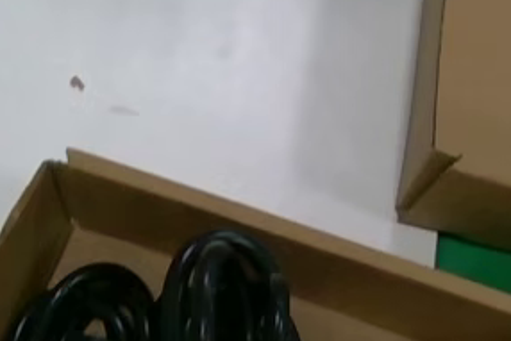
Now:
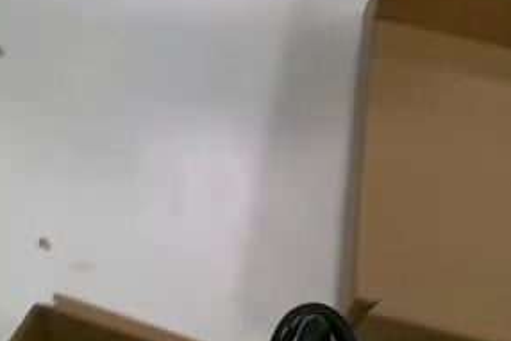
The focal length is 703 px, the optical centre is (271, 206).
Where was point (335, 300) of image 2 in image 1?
[400, 162]
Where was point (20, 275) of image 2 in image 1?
[51, 117]
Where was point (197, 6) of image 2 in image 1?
out of view
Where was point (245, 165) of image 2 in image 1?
[304, 8]
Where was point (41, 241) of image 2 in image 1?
[74, 80]
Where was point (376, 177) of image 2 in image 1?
[450, 30]
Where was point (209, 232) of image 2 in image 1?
[262, 81]
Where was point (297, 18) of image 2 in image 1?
out of view
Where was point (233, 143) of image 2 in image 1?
out of view
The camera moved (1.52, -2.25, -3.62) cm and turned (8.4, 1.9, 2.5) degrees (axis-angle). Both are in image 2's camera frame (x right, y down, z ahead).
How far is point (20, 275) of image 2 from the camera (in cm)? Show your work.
Same point in image 1: (51, 117)
Lens distortion: small
Corrected for the turn = (51, 117) rotated by (-8.4, -1.9, -2.5) degrees = (25, 230)
Parallax in y = 230 − 275 = -45 px
Pixels from centre = 230 − 206 = 24 px
Depth = (focal length × move down − pixels from centre × move ahead) ÷ parallax = (703 × (-2.25) − 24 × (-3.62)) ÷ (-45) = (-1581.75 − (-86.88)) ÷ (-45) = -1494.87 ÷ (-45) = 33.2 cm
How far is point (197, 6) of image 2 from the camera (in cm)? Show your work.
Same point in image 1: out of view, so can't triangulate
Estimated depth ≈ 43.9 cm
